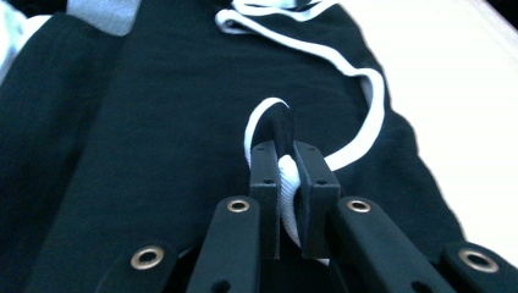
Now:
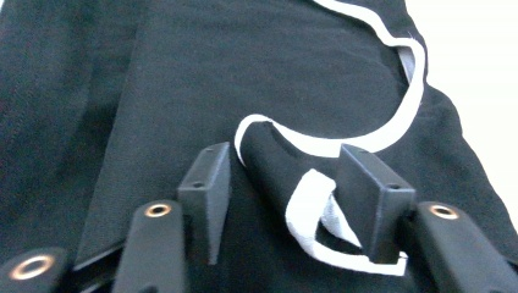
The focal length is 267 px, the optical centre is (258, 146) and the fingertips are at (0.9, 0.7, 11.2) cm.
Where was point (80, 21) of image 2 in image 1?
[72, 76]
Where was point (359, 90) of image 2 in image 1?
[319, 119]
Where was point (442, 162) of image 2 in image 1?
[401, 179]
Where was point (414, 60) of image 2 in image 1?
[372, 86]
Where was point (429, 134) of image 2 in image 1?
[389, 154]
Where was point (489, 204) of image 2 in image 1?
[444, 218]
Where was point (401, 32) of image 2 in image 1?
[363, 63]
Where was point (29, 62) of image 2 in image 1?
[23, 114]
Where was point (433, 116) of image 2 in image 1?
[393, 138]
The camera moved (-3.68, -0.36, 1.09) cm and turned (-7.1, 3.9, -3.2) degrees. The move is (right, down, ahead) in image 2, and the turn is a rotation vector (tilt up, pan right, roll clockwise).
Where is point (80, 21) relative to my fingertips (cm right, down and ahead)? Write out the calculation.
Match in image 1: (72, 76)
Lens distortion: small
With the camera's turn undone = (72, 76) rotated by (7.1, -3.9, 3.2) degrees = (40, 22)
Disparity in x = 40 − 80 = -40 px
Pixels from centre = 40 − 258 = -218 px
Depth = (focal length × move right − pixels from centre × move ahead) / disparity = (267 × (-3.68) − (-218) × 1.09) / (-40) = (-982.56 − (-237.62)) / (-40) = -744.94 / (-40) = 18.6 cm
Right of the camera ≈ -12.6 cm
Down from the camera ≈ -8.8 cm
Offset = (right, down, depth) − fingertips = (-12.6, -8.8, 18.6) − (0.9, 0.7, 11.2) = (-13.5, -9.5, 7.4) cm
Would closing now pinch that exact spot? no
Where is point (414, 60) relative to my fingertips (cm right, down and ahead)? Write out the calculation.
Match in image 1: (372, 86)
Lens distortion: small
With the camera's turn undone = (372, 86) rotated by (7.1, -3.9, 3.2) degrees = (359, 58)
Disparity in x = 359 − 414 = -55 px
Pixels from centre = 359 − 258 = 101 px
Depth = (focal length × move right − pixels from centre × move ahead) / disparity = (267 × (-3.68) − 101 × 1.09) / (-55) = (-982.56 − 110.09) / (-55) = -1092.65 / (-55) = 19.9 cm
Right of the camera = (x − centre x) × depth / focal length = (414 − 258) × 19.9 / 267 = 11.6 cm
Down from the camera = (y − centre y) × depth / focal length = (60 − 146) × 19.9 / 267 = -6.4 cm
Offset = (right, down, depth) − fingertips = (11.6, -6.4, 19.9) − (0.9, 0.7, 11.2) = (10.7, -7.1, 8.7) cm
Would closing now pinch that exact spot? no
